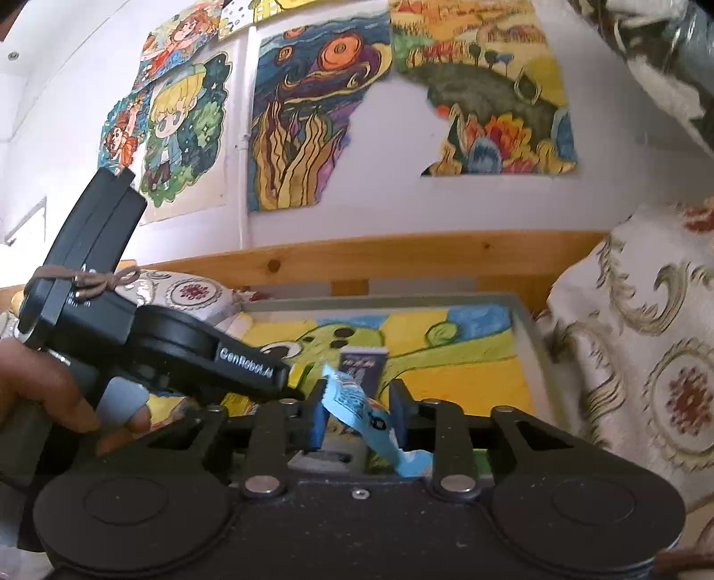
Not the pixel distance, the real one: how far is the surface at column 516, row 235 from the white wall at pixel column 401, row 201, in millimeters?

Approximately 176 mm.

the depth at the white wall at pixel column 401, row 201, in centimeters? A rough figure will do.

The depth is 46 cm.

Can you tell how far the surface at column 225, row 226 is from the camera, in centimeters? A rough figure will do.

I'd say 54 cm.

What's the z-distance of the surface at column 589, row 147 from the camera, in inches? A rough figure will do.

The surface at column 589, row 147 sits about 14 in away.

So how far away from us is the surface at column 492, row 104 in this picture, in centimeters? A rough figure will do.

It's roughly 40 cm from the lens.

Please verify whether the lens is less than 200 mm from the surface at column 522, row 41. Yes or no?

No.

